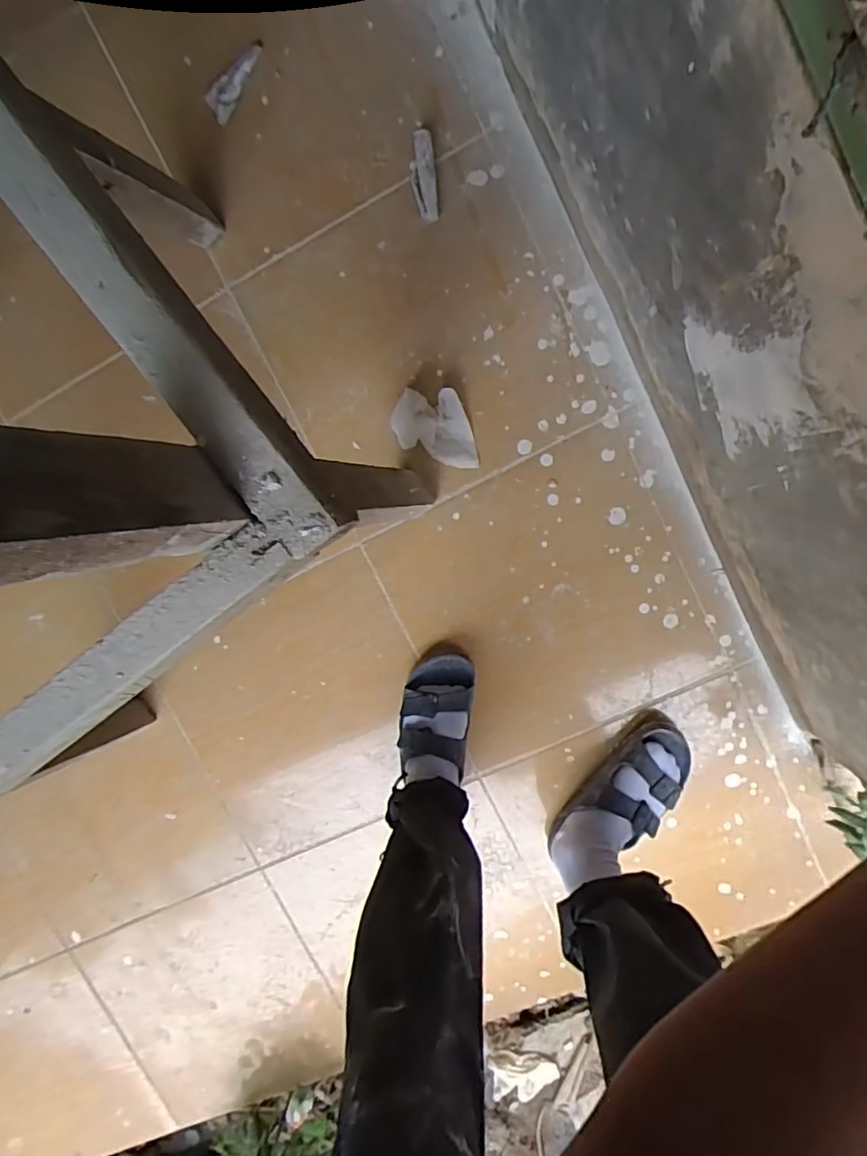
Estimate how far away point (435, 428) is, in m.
0.799
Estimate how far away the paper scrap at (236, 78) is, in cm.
77.0
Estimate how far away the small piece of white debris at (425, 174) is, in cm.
77.8
